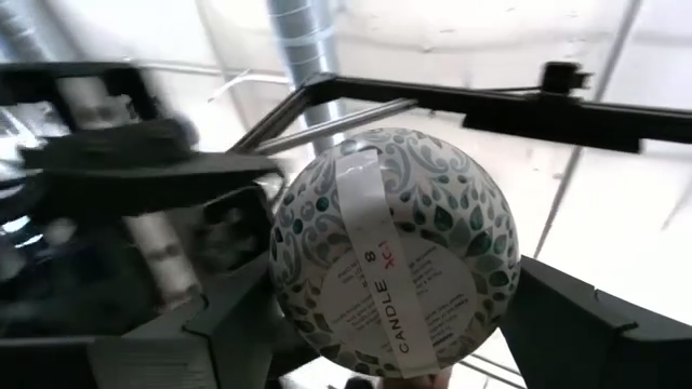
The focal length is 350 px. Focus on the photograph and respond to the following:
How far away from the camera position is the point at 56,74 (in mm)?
130

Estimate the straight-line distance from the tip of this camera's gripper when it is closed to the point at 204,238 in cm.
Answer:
8.7

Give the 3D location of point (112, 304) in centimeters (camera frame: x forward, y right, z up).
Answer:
(13.5, -9.2, -4.2)

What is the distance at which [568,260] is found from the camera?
2.18 metres

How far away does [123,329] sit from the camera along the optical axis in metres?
0.14

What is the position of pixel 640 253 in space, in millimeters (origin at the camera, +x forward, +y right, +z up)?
(1938, 1634, -313)

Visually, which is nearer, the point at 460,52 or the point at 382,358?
the point at 382,358

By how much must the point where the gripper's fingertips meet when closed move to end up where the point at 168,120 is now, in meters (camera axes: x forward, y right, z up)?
(0.022, -0.079, 0.048)

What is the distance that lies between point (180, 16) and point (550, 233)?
2.65 metres

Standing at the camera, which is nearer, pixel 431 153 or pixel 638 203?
pixel 431 153

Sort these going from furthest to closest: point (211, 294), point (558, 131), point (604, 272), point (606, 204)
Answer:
point (604, 272)
point (606, 204)
point (558, 131)
point (211, 294)

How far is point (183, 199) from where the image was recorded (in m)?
0.11

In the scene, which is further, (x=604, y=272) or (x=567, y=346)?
(x=604, y=272)

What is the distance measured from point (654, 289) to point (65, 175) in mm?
2750

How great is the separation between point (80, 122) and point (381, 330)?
0.13 m

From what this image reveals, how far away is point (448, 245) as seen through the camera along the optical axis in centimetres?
7.8

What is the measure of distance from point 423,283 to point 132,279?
11.6cm

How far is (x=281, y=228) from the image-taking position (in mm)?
85

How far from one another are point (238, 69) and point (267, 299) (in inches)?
96.81

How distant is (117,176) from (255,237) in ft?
0.29

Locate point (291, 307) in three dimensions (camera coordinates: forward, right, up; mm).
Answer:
(85, -14, -27)

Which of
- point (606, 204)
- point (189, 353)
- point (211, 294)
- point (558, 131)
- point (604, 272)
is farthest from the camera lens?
point (604, 272)

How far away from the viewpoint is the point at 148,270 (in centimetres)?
13.6

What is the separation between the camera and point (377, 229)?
7.7 centimetres

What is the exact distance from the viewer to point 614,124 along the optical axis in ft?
1.60

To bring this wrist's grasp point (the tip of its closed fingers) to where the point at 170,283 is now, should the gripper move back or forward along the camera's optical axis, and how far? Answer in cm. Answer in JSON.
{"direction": "forward", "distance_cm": 2.9}

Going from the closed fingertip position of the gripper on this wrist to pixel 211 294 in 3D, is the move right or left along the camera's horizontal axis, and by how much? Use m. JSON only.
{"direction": "left", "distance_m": 0.039}
